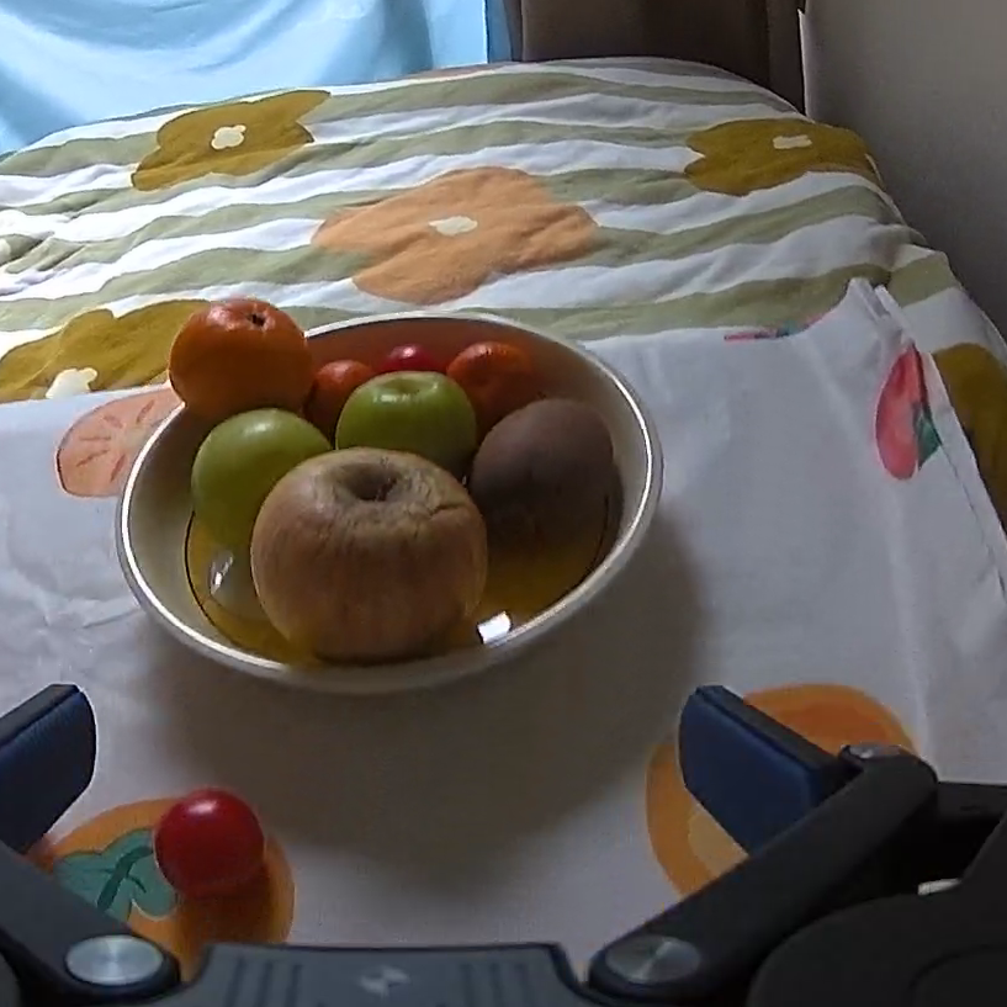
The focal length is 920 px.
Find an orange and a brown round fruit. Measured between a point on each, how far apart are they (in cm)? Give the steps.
Orange: pixel (242, 355), depth ≈ 35.0 cm
Brown round fruit: pixel (365, 539), depth ≈ 26.0 cm
Gap across the image ≈ 8.1 cm
Depth gap = 35.0 - 26.0 = 9.0 cm
Straight-line distance = √(gap across the image² + depth gap²) = √(8.1² + 9.0²) = 12.1 cm
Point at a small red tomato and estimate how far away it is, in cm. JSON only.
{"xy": [207, 839], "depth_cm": 24.3}
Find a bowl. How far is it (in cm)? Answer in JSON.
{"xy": [153, 523], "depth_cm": 34.8}
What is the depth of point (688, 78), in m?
1.207
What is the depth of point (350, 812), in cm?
26.9
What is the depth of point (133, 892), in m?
0.256
